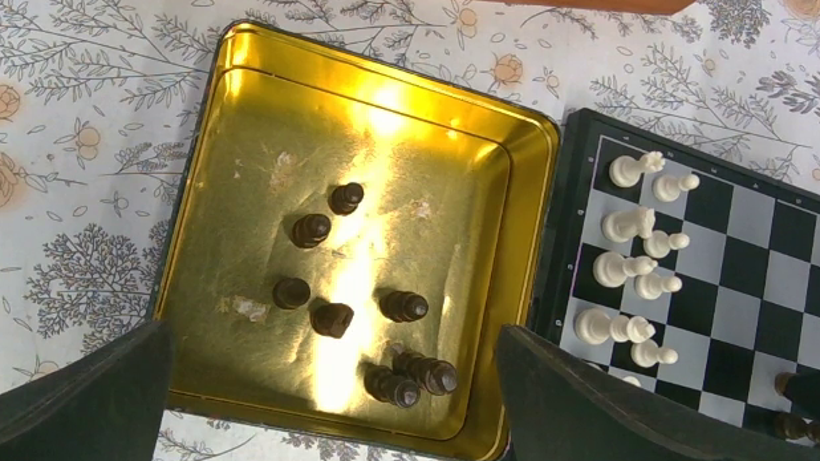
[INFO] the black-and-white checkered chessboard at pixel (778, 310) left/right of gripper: right
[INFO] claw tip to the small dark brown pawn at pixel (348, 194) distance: 6 inches
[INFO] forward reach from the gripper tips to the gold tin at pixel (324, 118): 7 inches
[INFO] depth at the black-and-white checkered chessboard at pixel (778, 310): 13 inches
